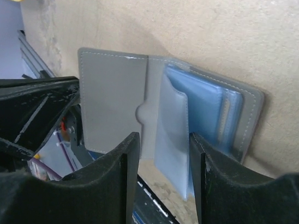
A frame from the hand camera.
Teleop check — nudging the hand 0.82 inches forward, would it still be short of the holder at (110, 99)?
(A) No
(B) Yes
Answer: (B) Yes
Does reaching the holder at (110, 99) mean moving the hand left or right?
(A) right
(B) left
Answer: (B) left
